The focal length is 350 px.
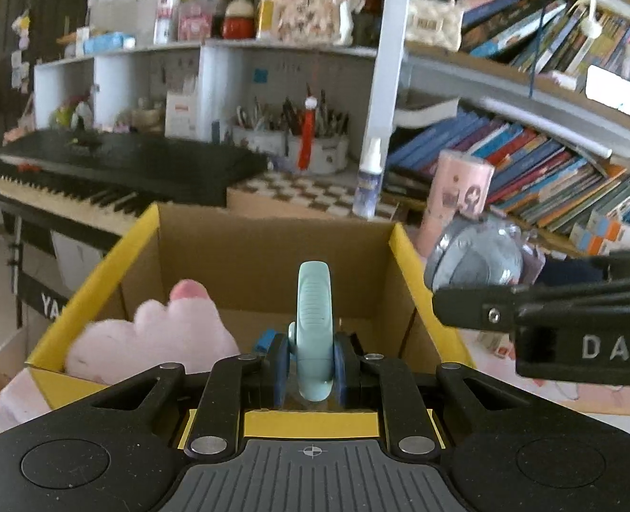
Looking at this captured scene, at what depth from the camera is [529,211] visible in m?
0.637

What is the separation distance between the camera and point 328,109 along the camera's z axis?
851 mm

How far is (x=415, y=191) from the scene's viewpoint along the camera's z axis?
0.644 m

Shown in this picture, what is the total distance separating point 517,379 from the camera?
12.51 inches

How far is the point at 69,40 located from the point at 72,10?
361 millimetres

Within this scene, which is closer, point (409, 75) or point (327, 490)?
point (327, 490)

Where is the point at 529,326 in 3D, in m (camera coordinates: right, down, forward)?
(0.058, 0.019, 0.083)

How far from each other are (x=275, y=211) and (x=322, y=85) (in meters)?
0.474

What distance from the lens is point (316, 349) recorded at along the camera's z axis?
11.6 centimetres

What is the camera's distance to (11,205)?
55.4 cm

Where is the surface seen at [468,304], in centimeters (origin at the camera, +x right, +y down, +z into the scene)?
(5.8, 1.8, 12.4)

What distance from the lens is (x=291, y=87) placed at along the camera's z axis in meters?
0.870

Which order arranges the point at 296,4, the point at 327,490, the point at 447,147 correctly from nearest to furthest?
the point at 327,490 < the point at 296,4 < the point at 447,147

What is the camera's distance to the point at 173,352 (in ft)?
0.563

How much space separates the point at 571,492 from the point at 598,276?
13.5cm

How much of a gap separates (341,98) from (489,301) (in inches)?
32.58

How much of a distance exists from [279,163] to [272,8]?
349mm

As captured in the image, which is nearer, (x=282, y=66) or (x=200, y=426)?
(x=200, y=426)

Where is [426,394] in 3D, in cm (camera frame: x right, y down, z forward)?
(2.9, 3.6, 8.4)

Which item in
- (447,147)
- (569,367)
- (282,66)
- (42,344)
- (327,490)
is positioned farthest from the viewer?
(282,66)

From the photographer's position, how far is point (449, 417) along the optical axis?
0.074 m

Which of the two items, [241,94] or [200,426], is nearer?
[200,426]

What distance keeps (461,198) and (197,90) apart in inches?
24.02
